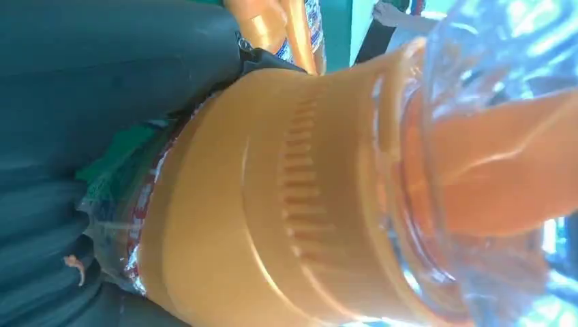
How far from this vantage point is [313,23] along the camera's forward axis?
0.45 meters

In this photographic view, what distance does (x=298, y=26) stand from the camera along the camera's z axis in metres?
0.43
